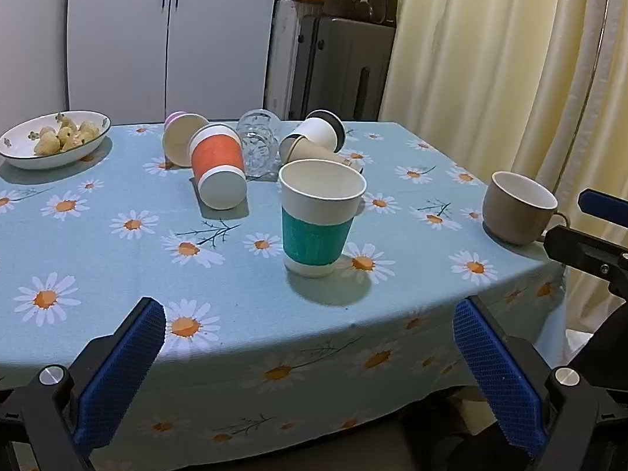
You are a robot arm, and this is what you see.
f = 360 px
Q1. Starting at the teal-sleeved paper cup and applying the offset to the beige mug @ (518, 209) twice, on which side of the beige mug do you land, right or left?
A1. Right.

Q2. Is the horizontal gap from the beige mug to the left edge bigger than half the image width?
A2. Yes.

